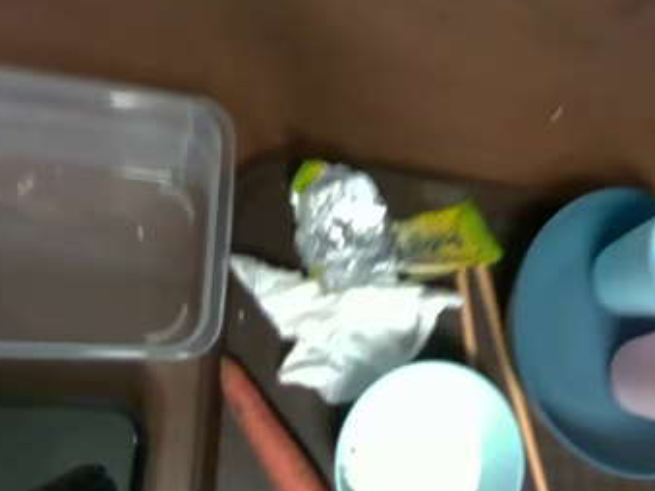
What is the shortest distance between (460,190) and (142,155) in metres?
0.214

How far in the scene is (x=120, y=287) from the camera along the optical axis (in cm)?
39.7

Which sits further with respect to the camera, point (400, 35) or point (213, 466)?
point (400, 35)

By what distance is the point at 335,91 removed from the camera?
1.481ft

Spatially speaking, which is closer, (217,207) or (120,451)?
(217,207)

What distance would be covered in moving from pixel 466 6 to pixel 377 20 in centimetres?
7.6

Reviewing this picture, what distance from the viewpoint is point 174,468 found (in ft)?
1.247

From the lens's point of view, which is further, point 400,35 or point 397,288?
point 400,35

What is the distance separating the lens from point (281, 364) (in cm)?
40.1

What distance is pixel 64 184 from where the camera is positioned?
1.325ft

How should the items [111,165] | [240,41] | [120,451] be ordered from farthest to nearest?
[240,41], [111,165], [120,451]

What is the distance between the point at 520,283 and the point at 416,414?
4.26 inches

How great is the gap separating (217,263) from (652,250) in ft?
0.870

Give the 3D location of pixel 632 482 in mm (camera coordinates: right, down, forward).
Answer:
(225, 175, 429)

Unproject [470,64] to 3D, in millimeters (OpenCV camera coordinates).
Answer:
(110, -138, 479)

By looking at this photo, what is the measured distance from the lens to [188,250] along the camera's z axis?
409 mm

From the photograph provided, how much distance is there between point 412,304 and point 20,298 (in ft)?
0.764

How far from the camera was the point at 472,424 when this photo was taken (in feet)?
1.296

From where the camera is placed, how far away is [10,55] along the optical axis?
0.416 meters

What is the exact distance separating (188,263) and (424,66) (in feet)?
0.734

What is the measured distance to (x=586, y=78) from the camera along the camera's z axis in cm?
49.9

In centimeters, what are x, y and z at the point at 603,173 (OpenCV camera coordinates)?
(22.1, -5.9, 48.3)

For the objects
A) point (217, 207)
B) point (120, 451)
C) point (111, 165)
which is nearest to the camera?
point (217, 207)
